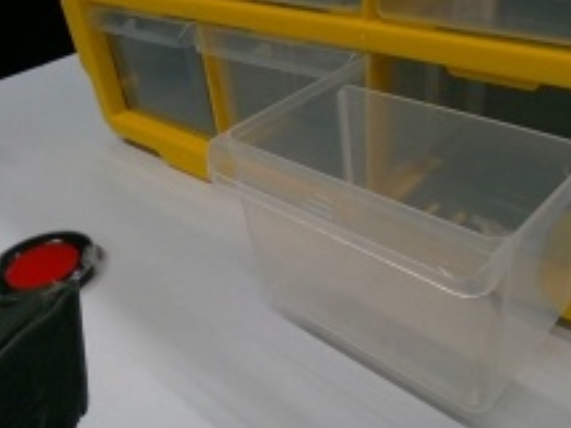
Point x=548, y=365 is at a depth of 23.7cm.
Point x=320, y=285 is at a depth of 21.8cm.
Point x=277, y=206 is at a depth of 19.6cm.
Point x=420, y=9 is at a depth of 24.5cm.
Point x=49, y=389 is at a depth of 8.0cm.
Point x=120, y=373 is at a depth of 26.3cm.
